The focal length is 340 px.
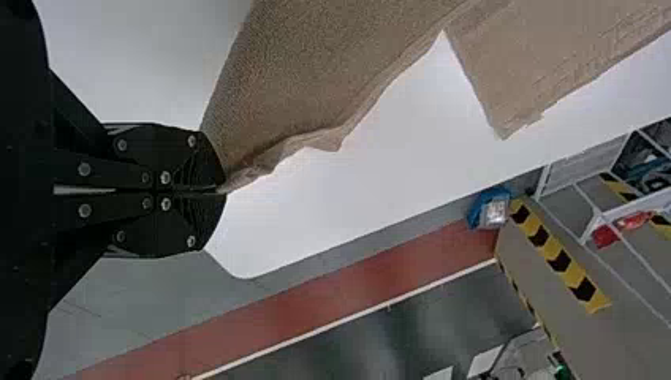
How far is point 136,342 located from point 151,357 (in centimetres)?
27.9

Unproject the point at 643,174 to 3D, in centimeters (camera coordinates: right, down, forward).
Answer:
(203.5, -9.1, 228.9)

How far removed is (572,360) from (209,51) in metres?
2.92

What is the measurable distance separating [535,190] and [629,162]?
719 millimetres

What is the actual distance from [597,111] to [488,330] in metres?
5.01

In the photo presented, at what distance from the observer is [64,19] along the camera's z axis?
0.27 m

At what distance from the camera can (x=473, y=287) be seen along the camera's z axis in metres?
3.41

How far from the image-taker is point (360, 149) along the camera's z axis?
461 millimetres

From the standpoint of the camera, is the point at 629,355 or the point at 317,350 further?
the point at 317,350

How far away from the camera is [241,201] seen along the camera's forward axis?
1.523 ft

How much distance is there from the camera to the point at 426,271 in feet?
9.25

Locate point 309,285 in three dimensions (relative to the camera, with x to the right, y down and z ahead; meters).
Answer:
(-0.218, 0.680, 2.402)

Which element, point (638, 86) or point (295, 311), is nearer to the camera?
point (638, 86)

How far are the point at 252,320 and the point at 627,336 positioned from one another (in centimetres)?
226.3

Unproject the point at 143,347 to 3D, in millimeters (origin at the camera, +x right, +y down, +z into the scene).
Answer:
(-1351, 1089, 2330)

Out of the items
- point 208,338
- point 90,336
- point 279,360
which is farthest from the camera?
point 279,360

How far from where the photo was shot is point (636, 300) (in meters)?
1.80

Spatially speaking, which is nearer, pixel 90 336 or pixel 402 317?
pixel 90 336

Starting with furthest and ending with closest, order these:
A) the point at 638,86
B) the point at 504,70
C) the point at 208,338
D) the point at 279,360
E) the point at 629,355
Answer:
the point at 279,360 → the point at 208,338 → the point at 629,355 → the point at 638,86 → the point at 504,70

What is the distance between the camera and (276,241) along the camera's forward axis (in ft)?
1.80

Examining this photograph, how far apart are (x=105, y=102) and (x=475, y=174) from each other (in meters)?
0.52

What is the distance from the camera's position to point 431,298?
10.731 ft

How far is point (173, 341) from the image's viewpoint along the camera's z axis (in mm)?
2393
